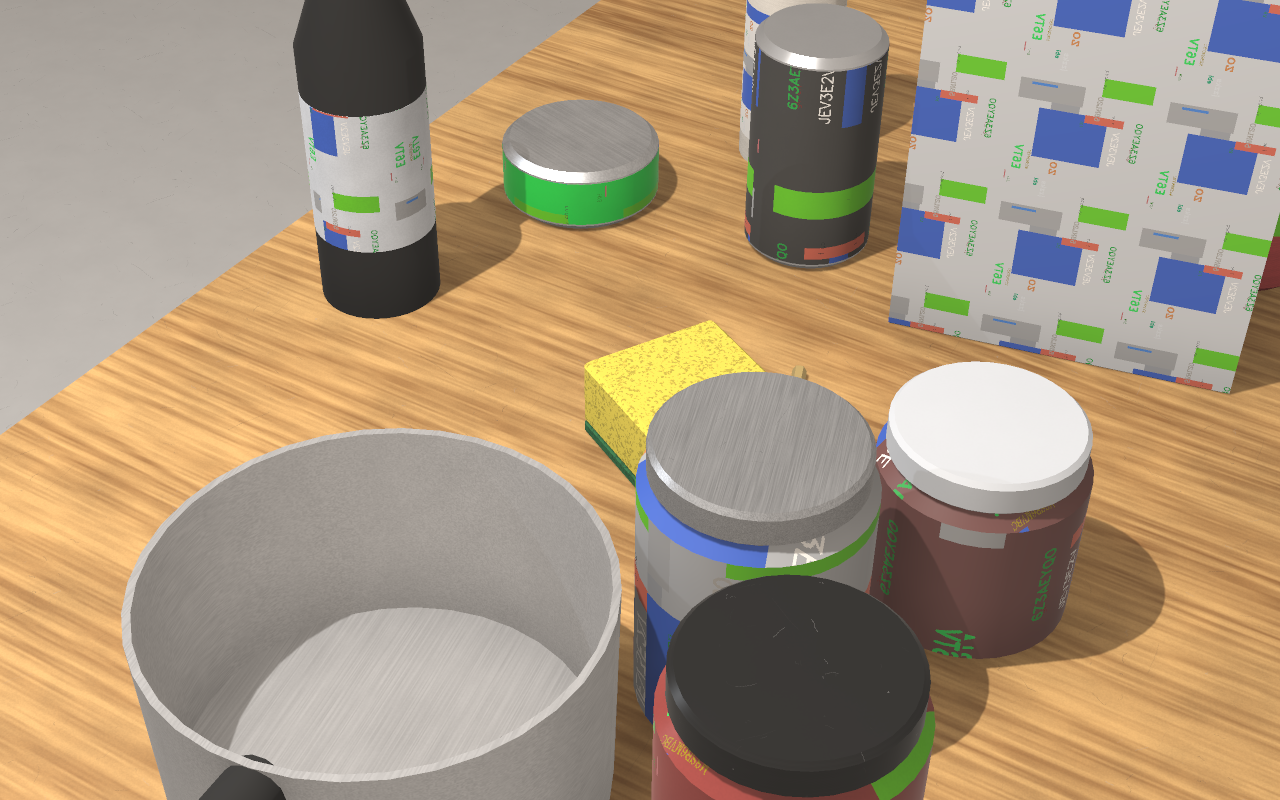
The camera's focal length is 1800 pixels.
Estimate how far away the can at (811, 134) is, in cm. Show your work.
True size: about 6.4 cm
Edge pixels: (750, 131), (878, 139)
Size in the image = sqrt((878 - 750)^2 + (139 - 131)^2) = 128 px
Depth = focal length * true size / size in the image = 1800 * 6.4 / 128 = 90.0 cm
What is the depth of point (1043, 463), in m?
0.67
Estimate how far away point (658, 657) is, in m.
0.66
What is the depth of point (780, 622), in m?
0.53
